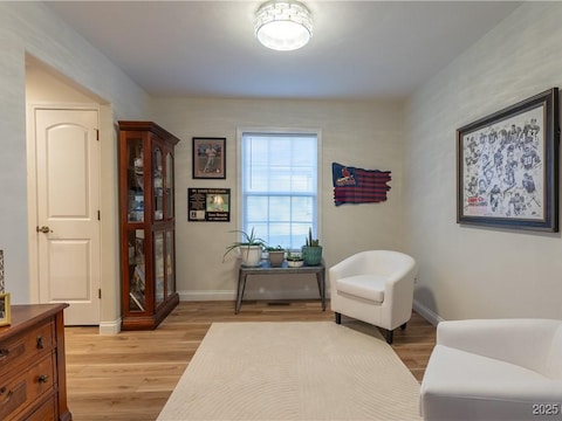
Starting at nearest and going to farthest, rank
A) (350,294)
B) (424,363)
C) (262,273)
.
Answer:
(424,363) → (350,294) → (262,273)

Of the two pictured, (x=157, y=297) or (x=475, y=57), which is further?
(x=157, y=297)

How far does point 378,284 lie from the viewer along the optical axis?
275cm

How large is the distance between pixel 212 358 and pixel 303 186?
224 cm

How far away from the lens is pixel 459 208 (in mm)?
2588

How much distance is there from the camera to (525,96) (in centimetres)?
192

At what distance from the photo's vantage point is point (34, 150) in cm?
303

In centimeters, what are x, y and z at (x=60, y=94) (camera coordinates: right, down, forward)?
(-192, -102, 284)

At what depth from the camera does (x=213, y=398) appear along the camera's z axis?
1937mm

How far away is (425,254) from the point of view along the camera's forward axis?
10.7 feet

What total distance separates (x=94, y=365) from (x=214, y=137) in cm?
258

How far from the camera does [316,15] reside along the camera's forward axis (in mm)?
2071

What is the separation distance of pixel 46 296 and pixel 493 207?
3975mm

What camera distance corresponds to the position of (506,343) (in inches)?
57.8

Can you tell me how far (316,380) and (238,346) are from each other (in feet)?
2.63

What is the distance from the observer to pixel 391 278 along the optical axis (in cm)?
262

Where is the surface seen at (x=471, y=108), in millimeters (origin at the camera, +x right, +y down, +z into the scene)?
(1571, -842, 2465)

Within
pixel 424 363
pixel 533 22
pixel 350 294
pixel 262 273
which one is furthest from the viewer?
pixel 262 273

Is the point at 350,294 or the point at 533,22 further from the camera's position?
the point at 350,294

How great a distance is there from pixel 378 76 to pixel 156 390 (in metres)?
3.25

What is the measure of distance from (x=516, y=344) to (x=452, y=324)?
0.29 metres

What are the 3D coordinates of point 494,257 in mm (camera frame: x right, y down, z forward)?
(1583, 351, 2202)
